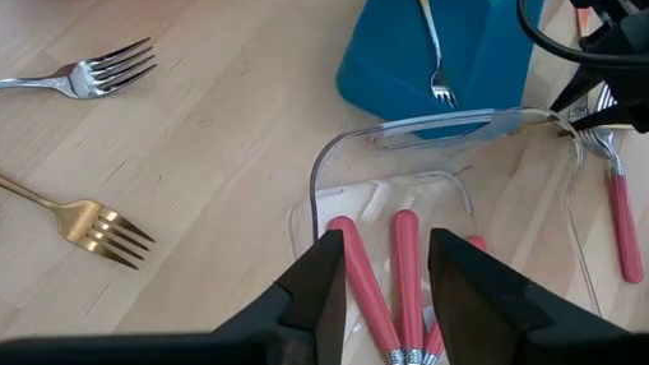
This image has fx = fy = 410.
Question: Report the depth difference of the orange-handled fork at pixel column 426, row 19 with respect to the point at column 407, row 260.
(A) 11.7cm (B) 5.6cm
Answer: B

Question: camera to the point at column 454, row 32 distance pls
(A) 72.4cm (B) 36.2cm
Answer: B

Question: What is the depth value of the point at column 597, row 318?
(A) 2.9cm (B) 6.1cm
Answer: B

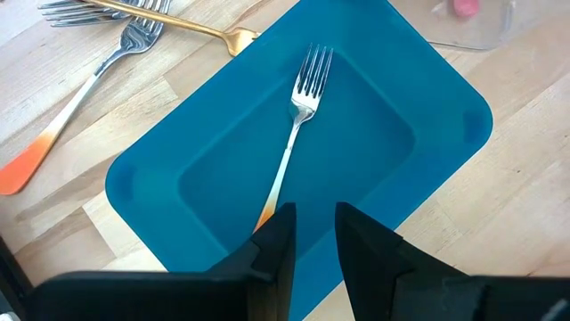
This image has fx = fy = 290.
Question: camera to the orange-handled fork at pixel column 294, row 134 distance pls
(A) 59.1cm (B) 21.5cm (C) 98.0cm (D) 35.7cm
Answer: B

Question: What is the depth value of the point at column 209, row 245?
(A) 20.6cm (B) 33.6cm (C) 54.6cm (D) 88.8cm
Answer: A

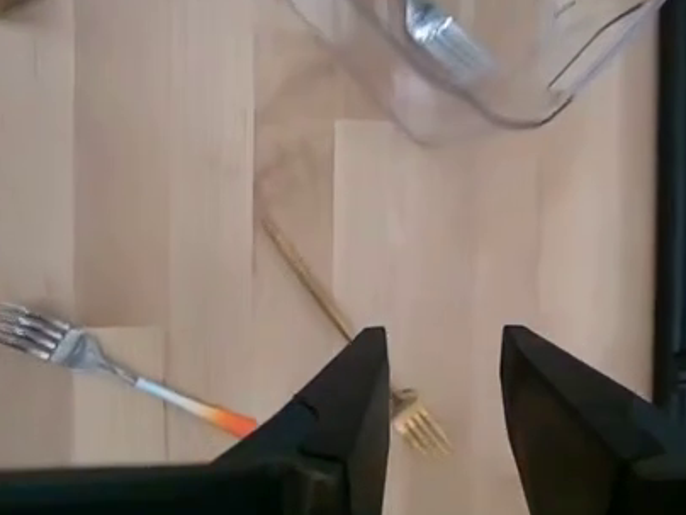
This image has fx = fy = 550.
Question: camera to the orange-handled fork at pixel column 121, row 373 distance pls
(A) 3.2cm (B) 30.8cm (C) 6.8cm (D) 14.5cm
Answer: B

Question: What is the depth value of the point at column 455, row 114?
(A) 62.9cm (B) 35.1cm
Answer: B

